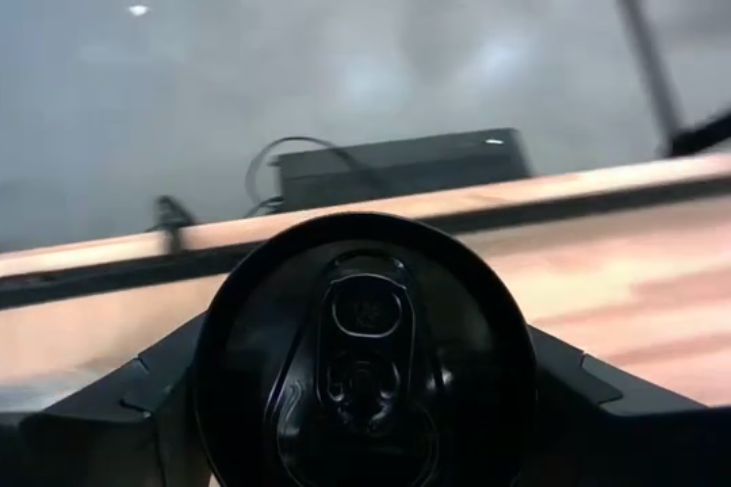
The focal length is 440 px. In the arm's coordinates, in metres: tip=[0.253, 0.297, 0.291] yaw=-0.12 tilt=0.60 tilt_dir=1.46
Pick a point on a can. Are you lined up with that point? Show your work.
Can: pixel (366, 360)
Spot straight below the gripper: (347, 323)
Offset right in the image: about 0.000 m
Offset up in the image: about -0.009 m
Image right, in the arm's axes = (cos(yaw), sin(yaw)) = (cos(-0.12), sin(-0.12)) = (0.993, -0.120)
Image up, in the arm's axes = (-sin(yaw), cos(yaw)) = (0.120, 0.993)
Move = offset right * image right + offset up * image up = 0.000 * (0.993, -0.120) + (-0.009) * (0.120, 0.993) = (-0.001, -0.009) m
Goal = tip + move = (0.253, 0.297) + (-0.001, -0.009) = (0.252, 0.288) m
Distance to move = sqrt((-0.001)^2 + (-0.009)^2) = 0.009 m
Lined up (within 0.02 m)? 0.009 < 0.02, so yes
